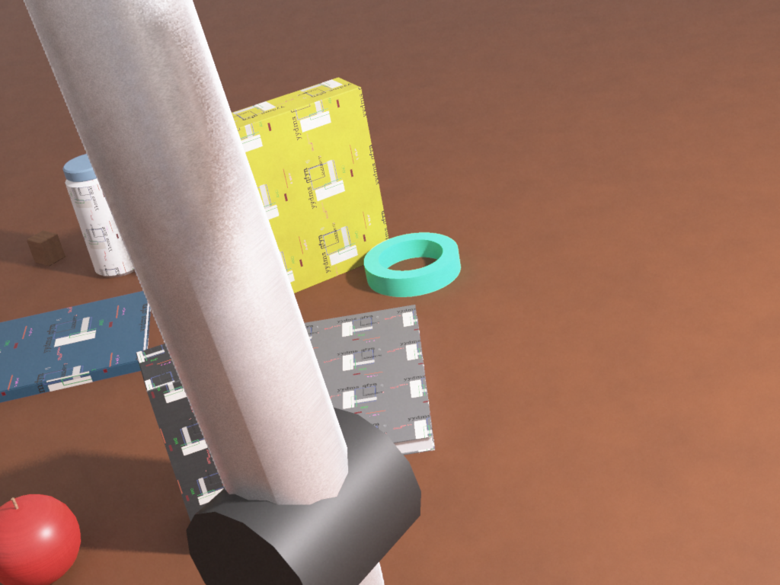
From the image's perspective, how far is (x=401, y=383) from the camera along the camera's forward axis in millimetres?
1016

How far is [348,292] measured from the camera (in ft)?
4.014

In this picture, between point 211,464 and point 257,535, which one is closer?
point 257,535

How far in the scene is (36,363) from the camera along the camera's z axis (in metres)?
1.170

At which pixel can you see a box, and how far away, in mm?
[315, 178], 1200 mm

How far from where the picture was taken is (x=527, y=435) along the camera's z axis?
94.0 centimetres

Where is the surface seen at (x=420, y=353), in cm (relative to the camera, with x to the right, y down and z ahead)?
(3.1, 6.1, 105.7)

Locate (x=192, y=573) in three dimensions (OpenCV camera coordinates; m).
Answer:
(-0.160, 0.228, 0.856)

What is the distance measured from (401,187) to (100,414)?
1.836 feet

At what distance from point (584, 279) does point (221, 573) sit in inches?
25.12

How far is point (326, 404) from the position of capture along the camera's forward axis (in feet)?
2.019

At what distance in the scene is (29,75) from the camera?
231.2cm

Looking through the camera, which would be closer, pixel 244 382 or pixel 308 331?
pixel 244 382

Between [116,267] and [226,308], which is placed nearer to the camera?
[226,308]

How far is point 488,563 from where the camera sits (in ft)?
2.665

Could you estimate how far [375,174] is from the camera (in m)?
1.237

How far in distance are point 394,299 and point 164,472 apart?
0.340m

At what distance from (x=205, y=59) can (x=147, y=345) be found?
70.8 centimetres
